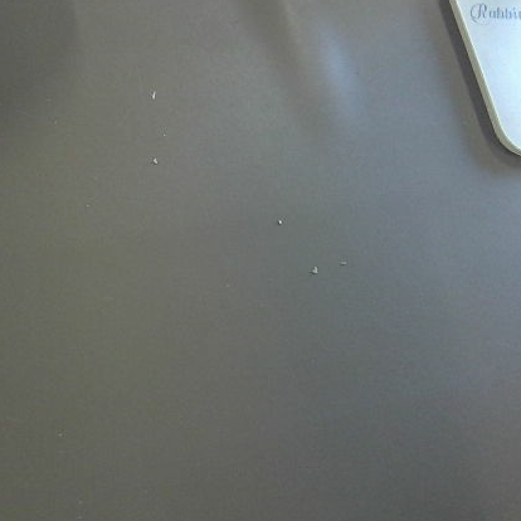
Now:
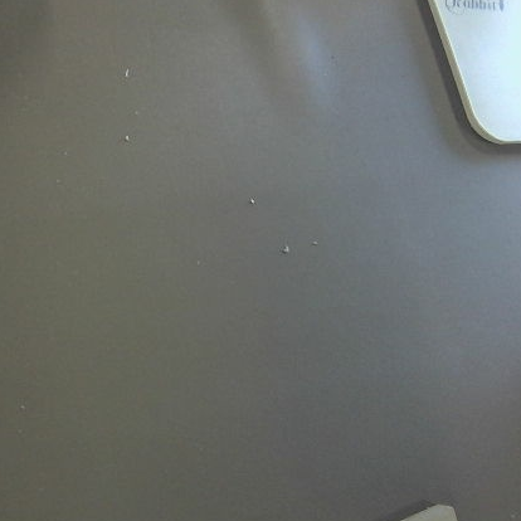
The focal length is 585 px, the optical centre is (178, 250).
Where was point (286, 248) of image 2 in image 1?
[315, 269]
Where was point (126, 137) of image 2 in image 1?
[155, 160]
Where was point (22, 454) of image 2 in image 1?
[59, 480]
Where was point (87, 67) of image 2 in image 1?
[115, 90]
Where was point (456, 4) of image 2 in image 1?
[481, 14]
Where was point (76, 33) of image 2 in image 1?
[103, 56]
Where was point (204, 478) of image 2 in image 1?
[237, 501]
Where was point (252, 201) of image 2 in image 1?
[280, 222]
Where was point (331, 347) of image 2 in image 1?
[361, 368]
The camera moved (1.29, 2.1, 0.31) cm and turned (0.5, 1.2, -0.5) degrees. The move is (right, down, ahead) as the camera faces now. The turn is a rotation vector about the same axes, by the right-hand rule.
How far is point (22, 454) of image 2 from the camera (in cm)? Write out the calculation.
Same point in image 1: (59, 480)
Lens distortion: small
Without the rotation = (59, 480) rotated by (-0.5, -1.2, 0.5) degrees = (44, 486)
Shift in y = 486 - 454 = 32 px
Pixels from centre = 486 - 250 = 236 px
Depth = (focal length · move down - pixels from centre · move ahead) / shift = (585 · 2.1 - 236 · 0.31) / 32 = (1228.5 - 73.16) / 32 = 1155.34 / 32 = 36.1 cm
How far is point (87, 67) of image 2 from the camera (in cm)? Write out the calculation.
Same point in image 1: (115, 90)
Lens distortion: small
Without the rotation = (115, 90) rotated by (-0.5, -1.2, 0.5) degrees = (104, 94)
Shift in y = 94 - 67 = 27 px
Pixels from centre = 94 - 250 = -156 px
Depth = (focal length · move down - pixels from centre · move ahead) / shift = (585 · 2.1 - (-156) · 0.31) / 27 = (1228.5 - (-48.36)) / 27 = 1276.86 / 27 = 47.3 cm
